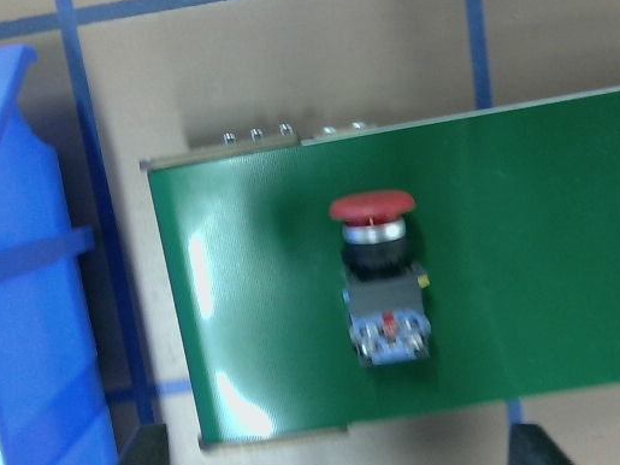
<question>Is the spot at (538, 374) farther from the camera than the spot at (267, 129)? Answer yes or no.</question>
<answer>no</answer>
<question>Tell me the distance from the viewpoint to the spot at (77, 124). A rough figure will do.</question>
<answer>34 cm</answer>
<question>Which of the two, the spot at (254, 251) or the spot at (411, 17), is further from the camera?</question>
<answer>the spot at (411, 17)</answer>
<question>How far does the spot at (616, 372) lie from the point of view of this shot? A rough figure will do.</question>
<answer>29 cm</answer>
